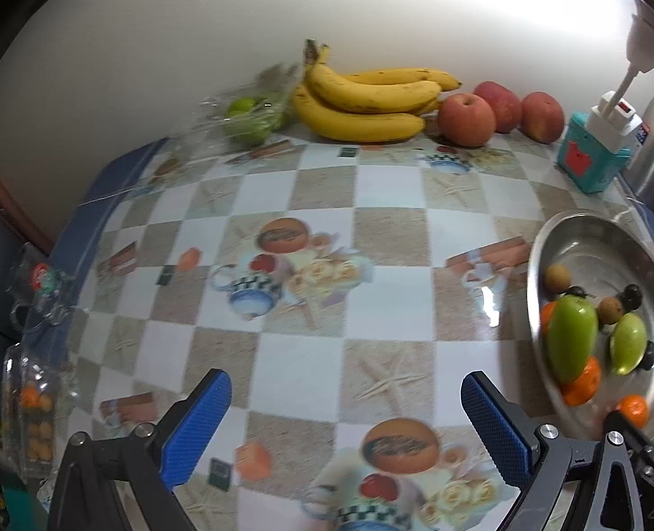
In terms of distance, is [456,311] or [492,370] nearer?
[492,370]

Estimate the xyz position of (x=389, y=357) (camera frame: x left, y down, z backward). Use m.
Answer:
(-0.044, 0.064, -0.184)

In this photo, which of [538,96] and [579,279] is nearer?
[579,279]

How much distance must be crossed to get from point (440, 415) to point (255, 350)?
0.146 metres

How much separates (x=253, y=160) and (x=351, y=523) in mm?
383

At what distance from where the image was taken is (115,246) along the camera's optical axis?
1.015ft

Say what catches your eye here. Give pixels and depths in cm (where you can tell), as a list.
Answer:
- tray [565, 230]: 18.4 cm
- clear packet [33, 405]

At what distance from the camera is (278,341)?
0.671 feet

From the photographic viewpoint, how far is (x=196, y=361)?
20.6cm

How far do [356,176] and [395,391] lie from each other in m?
0.211

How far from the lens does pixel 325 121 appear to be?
305mm

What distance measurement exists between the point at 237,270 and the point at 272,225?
0.182 feet

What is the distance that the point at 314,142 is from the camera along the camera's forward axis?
1.093 feet

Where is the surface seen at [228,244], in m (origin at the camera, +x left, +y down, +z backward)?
(0.098, -0.022, -0.265)

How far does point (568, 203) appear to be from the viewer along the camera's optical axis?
0.738ft

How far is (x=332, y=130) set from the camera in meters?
0.307

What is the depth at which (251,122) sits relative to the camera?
1.049 feet
